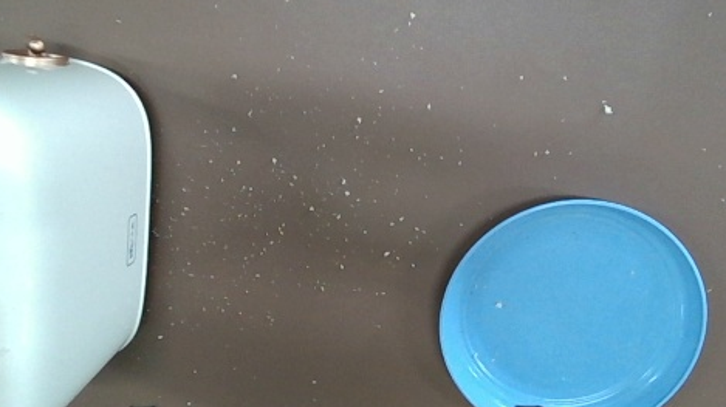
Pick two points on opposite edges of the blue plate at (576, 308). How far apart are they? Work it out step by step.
Real size ≈ 19.7 cm
Edges: (446, 293), (701, 342)
Apparent size = sqrt((701 - 446)^2 + (342 - 293)^2) = 260 px
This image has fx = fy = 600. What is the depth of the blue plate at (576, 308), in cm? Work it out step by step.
Depth = focal length * real size / apparent size = 600 * 19.7 / 260 = 45.5 cm
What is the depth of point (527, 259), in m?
0.45
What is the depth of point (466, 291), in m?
0.46
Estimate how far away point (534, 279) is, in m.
0.46
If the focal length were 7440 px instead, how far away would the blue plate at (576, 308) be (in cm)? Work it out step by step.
Depth = focal length * real size / apparent size = 7440 * 19.7 / 260 = 563.7 cm
